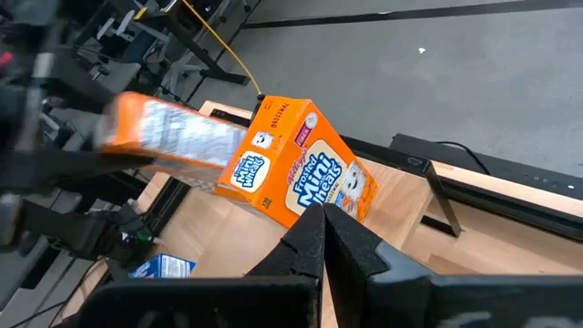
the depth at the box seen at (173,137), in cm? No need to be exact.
The depth is 22 cm.
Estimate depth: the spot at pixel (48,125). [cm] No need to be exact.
The depth is 93 cm.
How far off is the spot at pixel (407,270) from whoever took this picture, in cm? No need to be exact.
6 cm or so.
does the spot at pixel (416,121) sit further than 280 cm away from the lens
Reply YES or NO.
NO
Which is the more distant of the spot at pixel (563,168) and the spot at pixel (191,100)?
The spot at pixel (191,100) is farther.
